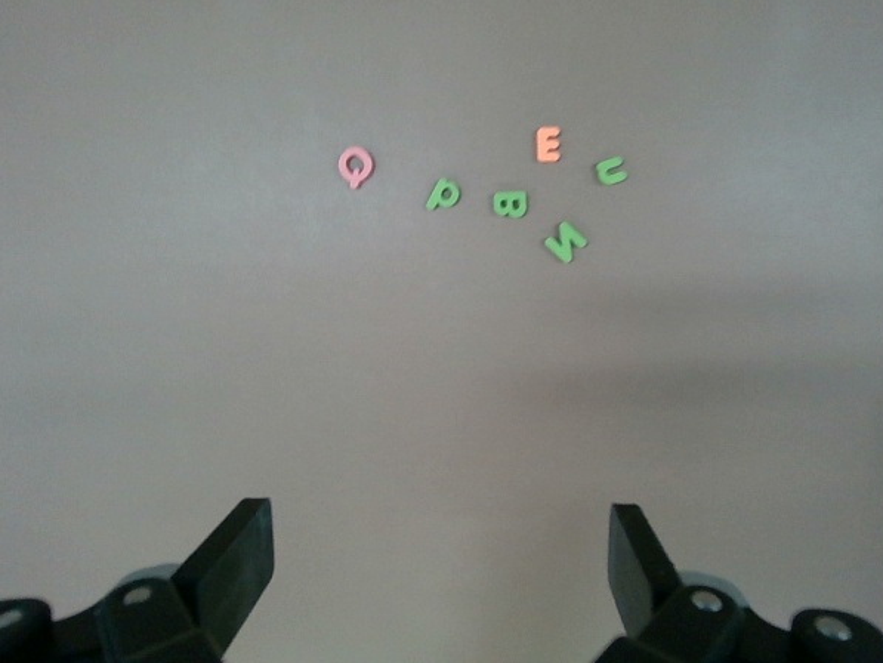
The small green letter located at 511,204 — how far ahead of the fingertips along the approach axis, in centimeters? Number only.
41.6
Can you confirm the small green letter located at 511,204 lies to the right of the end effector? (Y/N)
Y
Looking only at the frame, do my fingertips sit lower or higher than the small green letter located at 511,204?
lower
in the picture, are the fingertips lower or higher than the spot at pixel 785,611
higher
